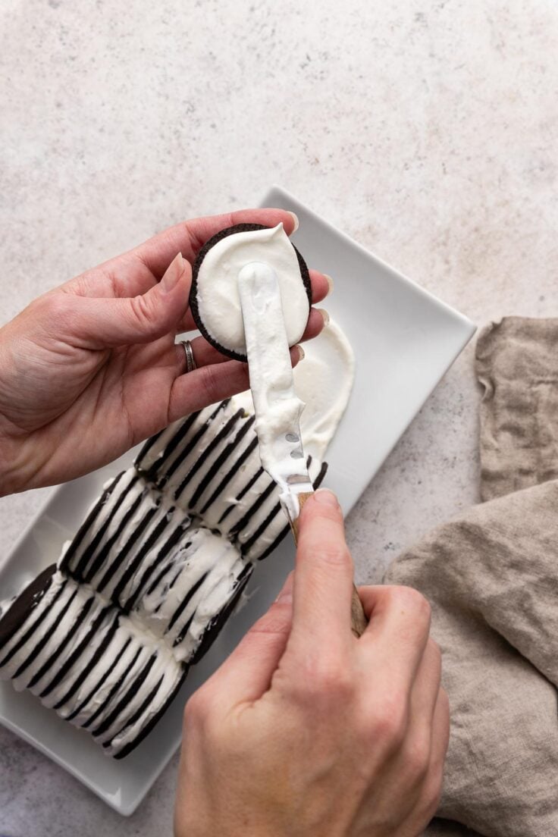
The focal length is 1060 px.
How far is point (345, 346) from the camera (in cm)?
61.8
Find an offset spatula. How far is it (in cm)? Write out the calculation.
Position in the image: (279, 400)
Edge pixels: (246, 264), (354, 634)
Apparent size = sqrt((354 - 246)^2 + (634 - 264)^2) = 385 px
Real size: about 16.7 cm
Depth = focal length * real size / apparent size = 1060 * 16.7 / 385 = 46.0 cm
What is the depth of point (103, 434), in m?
0.537
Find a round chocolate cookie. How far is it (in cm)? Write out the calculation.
Position in the image: (225, 289)
Edge pixels: (199, 326), (293, 246)
Apparent size = sqrt((293 - 199)^2 + (326 - 246)^2) = 123 px
Real size: about 5.7 cm
Depth = focal length * real size / apparent size = 1060 * 5.7 / 123 = 49.1 cm
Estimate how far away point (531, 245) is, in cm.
64.7
